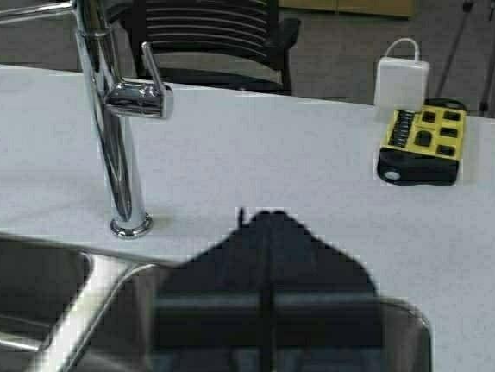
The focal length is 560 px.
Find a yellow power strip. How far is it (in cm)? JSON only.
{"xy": [422, 145], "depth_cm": 84.1}
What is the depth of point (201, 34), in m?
1.80
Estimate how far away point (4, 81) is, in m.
1.07
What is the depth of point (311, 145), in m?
0.90
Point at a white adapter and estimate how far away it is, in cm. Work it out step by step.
Location: (401, 82)
Edge pixels: (376, 72), (427, 77)
Size in the image = sqrt((427 - 376)**2 + (77 - 72)**2) = 51 px
Real size ~ 8.7 cm
Depth = focal length * real size / size in the image = 560 * 8.7 / 51 = 95.5 cm
